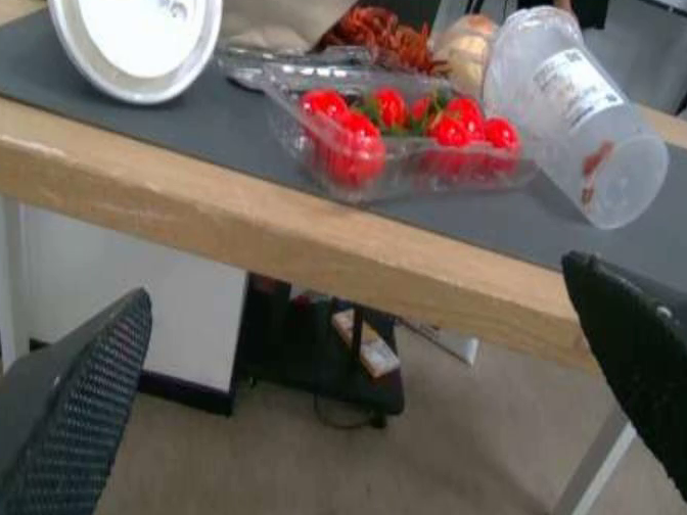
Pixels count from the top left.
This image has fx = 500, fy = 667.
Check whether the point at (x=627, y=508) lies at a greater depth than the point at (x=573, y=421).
No
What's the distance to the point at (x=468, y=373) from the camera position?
4.9 feet
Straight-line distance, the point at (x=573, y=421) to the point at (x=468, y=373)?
1.0 feet
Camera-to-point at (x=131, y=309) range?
0.3 feet
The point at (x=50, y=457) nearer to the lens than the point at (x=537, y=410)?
Yes
